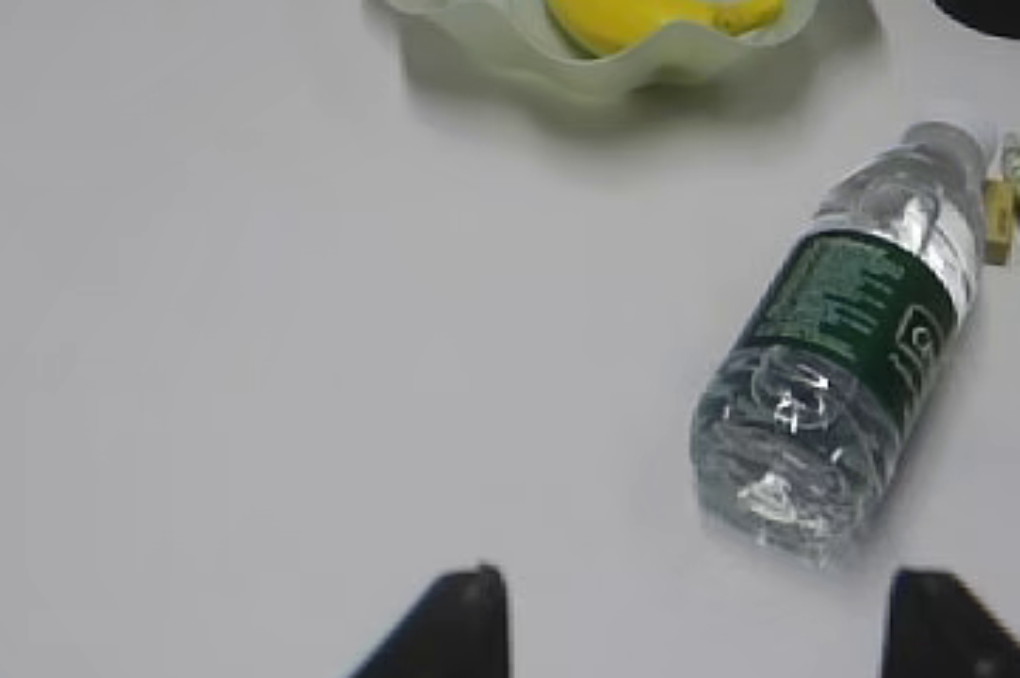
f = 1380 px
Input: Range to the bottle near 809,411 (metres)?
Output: 0.378 metres
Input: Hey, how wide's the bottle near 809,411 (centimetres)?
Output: 5.4 centimetres
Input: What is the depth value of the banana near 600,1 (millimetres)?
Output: 536 millimetres
